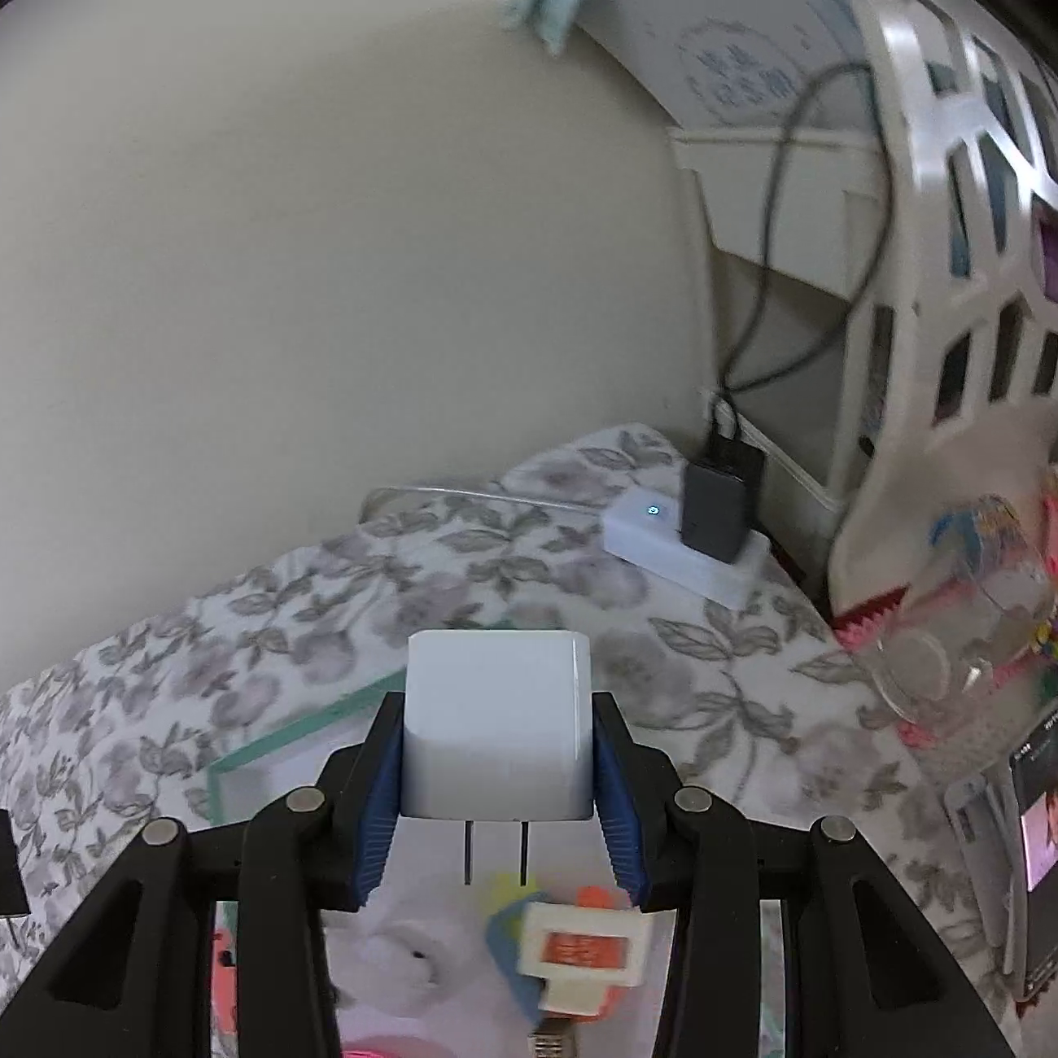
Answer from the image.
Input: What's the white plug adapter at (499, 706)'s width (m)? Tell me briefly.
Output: Something like 0.040 m.
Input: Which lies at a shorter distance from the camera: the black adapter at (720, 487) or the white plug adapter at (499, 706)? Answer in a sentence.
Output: That would be the white plug adapter.
